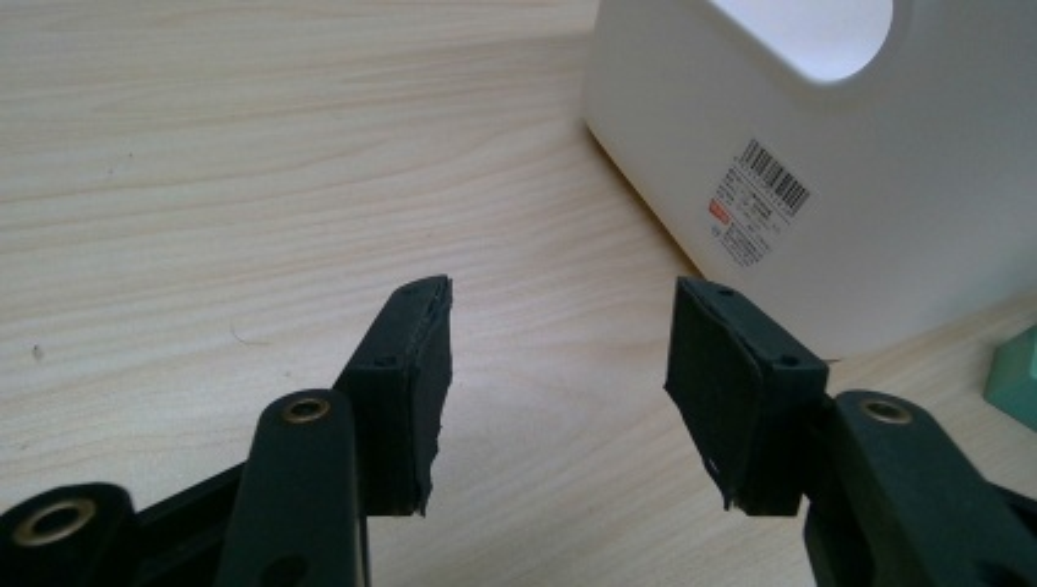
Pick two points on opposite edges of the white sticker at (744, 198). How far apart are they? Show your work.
Physical size ≈ 2.5 cm
Edge pixels: (724, 179), (780, 233)
Size in the image = √((780 − 724)² + (233 − 179)²) = 78 px
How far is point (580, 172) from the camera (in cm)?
23.3
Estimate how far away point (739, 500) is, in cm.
7.8
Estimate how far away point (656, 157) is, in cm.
19.5
